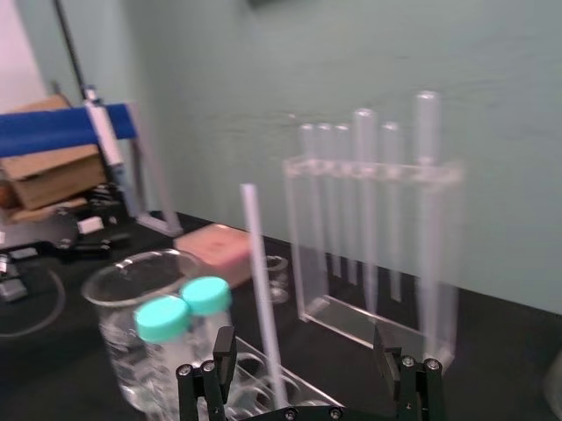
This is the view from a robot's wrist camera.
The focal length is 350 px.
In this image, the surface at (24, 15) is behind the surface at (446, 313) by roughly 170.9 centimeters.
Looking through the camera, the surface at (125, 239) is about 41.6 centimeters away.
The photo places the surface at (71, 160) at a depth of 170.3 centimeters.
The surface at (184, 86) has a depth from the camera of 113.1 centimeters.
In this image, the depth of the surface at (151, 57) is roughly 120.9 centimeters.
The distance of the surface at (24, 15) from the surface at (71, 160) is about 105.9 centimeters.
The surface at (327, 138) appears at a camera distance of 31.4 centimeters.
